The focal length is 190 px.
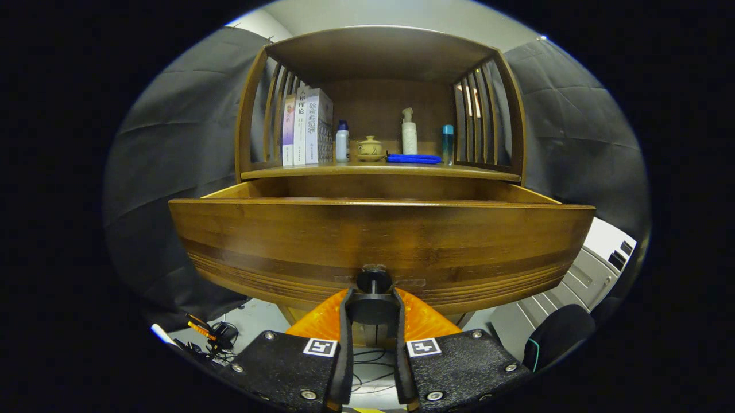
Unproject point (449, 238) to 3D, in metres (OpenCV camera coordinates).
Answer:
(0.059, 0.022, 0.134)

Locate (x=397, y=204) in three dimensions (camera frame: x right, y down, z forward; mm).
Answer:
(17, -7, 126)

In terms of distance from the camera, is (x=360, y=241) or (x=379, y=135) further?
(x=379, y=135)

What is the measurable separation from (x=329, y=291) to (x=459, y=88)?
71.2 centimetres

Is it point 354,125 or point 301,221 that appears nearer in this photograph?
point 301,221

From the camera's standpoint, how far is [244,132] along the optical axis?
0.25m

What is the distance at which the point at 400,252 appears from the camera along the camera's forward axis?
138 mm

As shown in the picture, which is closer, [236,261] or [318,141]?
[236,261]

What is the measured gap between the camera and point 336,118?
549 mm

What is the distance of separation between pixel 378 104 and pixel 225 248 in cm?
62.3

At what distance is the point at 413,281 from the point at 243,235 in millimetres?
155

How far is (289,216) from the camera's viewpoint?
130mm

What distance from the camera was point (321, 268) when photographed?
0.14 m

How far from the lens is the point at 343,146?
1.556 ft

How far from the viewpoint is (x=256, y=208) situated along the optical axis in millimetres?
129

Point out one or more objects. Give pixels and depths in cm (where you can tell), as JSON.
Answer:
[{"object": "cabinet", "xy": [379, 54]}, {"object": "slim bottle", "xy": [447, 143], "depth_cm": 48.3}, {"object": "folded cloth", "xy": [414, 158], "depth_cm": 43.9}, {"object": "brown wooden drawer", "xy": [379, 244], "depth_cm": 13.6}, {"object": "dark round knob", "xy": [374, 282], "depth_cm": 13.3}, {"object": "lidded pot", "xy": [370, 148], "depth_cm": 47.2}]

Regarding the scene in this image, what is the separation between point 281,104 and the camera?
36.1 centimetres

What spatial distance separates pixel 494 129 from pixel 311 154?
453 mm
